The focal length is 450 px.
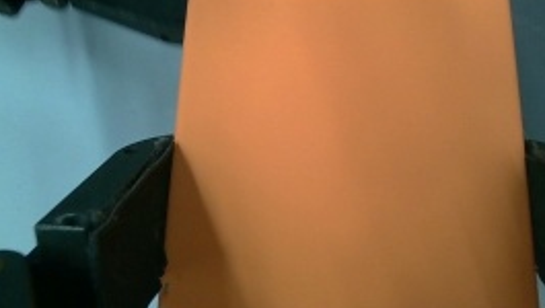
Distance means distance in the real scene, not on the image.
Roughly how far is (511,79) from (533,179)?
0.065 feet

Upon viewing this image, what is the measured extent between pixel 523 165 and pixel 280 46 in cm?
5.1

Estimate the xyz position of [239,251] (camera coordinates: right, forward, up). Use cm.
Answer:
(-0.6, 8.2, -1.7)

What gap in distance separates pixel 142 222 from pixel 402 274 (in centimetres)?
4.5

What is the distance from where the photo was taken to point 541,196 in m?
0.08

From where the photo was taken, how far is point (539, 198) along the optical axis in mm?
77

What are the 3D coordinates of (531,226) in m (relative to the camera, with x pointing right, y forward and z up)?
(0.047, 0.079, -0.013)

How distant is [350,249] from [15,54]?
6.62 inches

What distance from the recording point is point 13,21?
0.620 feet

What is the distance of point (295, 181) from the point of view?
8.2 centimetres

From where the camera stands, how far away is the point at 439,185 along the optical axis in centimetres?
8.0

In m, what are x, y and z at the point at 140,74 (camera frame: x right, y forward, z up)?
(-0.052, 0.178, 0.031)

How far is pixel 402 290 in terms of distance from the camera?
0.08m

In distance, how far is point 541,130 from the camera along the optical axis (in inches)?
6.18

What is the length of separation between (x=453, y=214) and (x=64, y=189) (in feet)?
0.46

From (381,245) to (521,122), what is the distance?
36mm

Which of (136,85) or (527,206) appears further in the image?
(136,85)

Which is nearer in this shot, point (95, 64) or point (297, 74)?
point (297, 74)

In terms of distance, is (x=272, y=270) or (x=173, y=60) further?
(x=173, y=60)

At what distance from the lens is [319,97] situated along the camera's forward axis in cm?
8.5

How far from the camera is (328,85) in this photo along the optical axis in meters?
0.09
